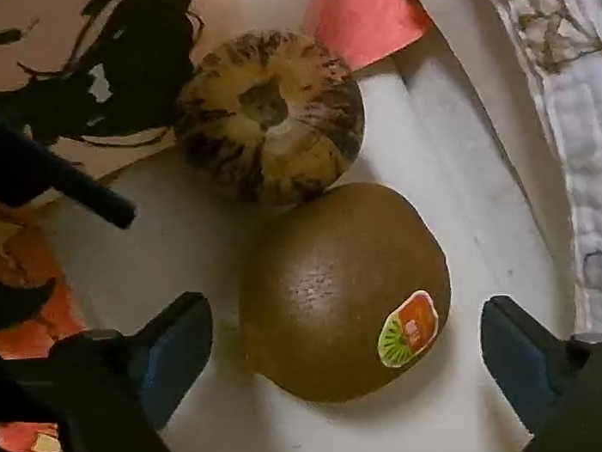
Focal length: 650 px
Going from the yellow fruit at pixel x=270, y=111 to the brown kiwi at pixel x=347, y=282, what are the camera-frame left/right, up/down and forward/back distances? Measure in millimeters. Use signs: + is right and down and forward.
[20, 43, -3]
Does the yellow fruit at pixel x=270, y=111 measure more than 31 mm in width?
Yes.
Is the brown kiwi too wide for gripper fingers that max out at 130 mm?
No.
